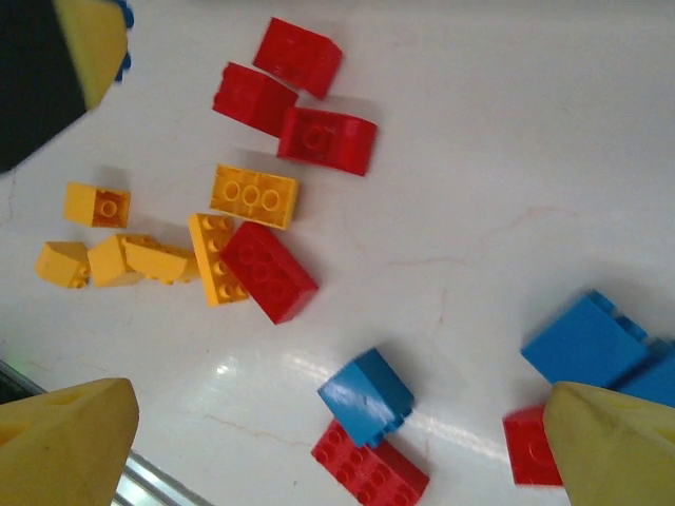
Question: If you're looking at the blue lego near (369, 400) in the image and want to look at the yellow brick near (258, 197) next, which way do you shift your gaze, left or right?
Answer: Left.

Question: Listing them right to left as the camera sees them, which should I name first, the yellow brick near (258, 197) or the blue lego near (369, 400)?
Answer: The blue lego.

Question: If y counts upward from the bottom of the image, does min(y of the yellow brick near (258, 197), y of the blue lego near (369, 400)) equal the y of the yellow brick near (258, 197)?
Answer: No.

